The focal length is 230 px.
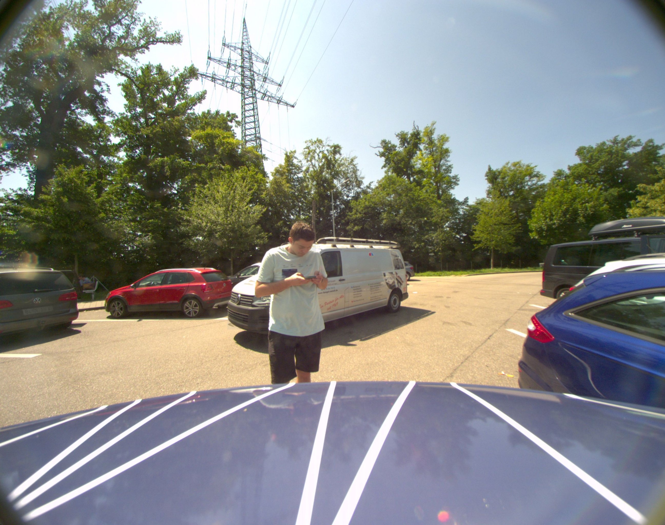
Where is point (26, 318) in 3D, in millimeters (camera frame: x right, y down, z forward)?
(-6617, 1154, 5020)

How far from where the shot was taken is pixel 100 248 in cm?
1221

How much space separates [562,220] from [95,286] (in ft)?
122

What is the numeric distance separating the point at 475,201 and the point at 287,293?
51336 millimetres

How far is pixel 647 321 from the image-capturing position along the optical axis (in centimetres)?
129

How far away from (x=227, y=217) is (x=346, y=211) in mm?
15601

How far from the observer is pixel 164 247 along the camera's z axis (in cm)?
1957

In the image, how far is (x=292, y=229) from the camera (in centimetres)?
2420

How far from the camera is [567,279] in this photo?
21.2ft

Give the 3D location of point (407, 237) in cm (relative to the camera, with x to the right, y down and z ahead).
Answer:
(850, -317, 2687)

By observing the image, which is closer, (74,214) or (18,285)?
(18,285)

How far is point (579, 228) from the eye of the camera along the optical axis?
2330cm

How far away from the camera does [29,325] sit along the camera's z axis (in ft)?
16.5

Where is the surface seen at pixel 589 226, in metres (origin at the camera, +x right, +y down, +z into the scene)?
(25.13, -3.78, 22.97)

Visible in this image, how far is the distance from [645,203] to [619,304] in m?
22.6

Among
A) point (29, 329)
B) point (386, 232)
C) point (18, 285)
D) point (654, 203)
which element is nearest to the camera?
point (29, 329)

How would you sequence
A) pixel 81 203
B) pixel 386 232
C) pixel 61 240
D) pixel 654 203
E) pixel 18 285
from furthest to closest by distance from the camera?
pixel 386 232
pixel 654 203
pixel 81 203
pixel 61 240
pixel 18 285

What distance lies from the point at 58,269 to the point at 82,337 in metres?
16.3

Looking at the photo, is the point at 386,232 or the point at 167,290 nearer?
the point at 167,290

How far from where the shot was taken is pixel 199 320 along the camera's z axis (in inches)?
278

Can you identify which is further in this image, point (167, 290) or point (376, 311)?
point (167, 290)

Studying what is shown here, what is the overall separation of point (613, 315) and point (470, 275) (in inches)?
862

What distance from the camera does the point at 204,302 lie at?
6.81 metres
